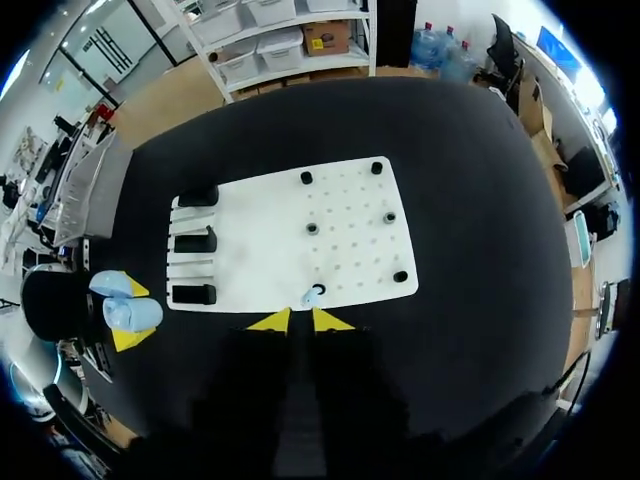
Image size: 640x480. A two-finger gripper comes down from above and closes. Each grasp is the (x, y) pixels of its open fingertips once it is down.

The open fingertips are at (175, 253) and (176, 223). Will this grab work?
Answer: No

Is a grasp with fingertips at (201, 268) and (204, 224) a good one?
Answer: Yes

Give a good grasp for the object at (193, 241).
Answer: [[202, 229], [202, 262]]

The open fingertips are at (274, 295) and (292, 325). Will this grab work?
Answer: No

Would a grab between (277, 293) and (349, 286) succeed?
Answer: Yes

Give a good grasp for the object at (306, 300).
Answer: [[304, 277], [323, 307]]

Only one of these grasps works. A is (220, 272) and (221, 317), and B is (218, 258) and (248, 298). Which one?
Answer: A

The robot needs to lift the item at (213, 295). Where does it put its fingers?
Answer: [[200, 295], [238, 294]]

